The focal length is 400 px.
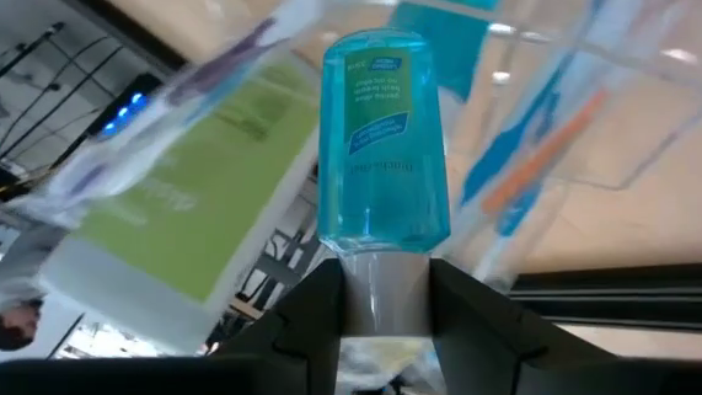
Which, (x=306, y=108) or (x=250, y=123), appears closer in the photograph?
(x=250, y=123)

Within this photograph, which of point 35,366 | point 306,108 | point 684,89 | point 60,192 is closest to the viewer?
point 35,366

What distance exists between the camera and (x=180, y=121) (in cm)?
19.0

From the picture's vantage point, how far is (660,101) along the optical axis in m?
0.207

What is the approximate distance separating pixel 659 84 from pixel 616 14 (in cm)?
4.7

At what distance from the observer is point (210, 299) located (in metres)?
0.246

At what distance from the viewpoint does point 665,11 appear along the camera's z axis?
171 mm

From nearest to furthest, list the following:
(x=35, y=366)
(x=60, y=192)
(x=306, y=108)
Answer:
(x=35, y=366), (x=60, y=192), (x=306, y=108)

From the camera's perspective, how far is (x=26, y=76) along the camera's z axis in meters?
2.624

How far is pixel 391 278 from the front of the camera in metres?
0.094

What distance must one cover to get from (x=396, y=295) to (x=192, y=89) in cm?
14.5

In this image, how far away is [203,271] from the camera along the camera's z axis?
0.239 m

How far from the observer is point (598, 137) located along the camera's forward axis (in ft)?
0.796

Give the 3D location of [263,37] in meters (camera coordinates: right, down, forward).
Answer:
(-0.041, -0.075, 0.186)

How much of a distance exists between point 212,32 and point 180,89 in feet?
0.476

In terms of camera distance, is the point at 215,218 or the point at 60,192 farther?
the point at 215,218

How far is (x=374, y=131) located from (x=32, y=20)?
285.8 centimetres

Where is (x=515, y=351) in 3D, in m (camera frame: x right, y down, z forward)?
(0.025, 0.024, 0.061)

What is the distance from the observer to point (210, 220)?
0.243 m

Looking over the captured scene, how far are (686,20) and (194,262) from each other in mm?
269

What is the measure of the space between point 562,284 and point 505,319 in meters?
0.381

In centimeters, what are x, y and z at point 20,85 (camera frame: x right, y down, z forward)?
(-227.2, -76.7, 268.8)

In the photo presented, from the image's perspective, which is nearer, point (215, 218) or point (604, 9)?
point (604, 9)
